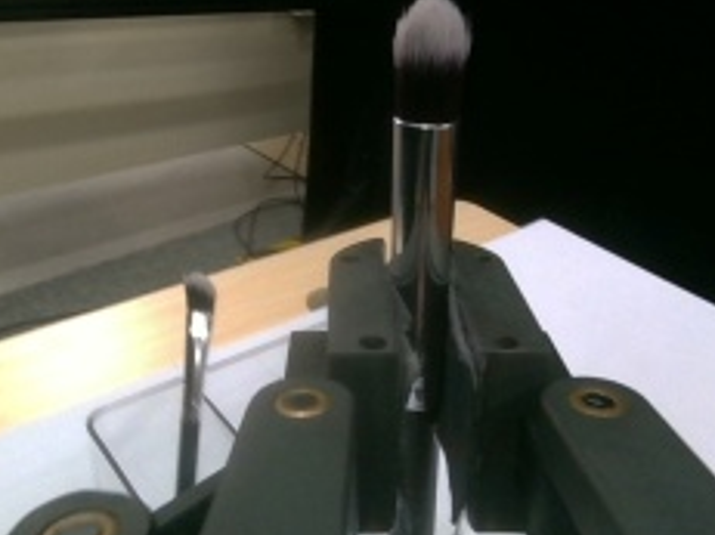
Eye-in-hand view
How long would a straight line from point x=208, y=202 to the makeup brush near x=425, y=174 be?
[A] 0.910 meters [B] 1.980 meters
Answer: B
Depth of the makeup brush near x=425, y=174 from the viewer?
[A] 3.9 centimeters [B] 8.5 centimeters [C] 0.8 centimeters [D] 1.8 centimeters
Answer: B
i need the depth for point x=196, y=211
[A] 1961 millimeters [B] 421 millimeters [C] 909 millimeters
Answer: A
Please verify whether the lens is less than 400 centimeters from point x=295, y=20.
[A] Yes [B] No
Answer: A
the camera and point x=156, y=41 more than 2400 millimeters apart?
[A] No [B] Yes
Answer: A
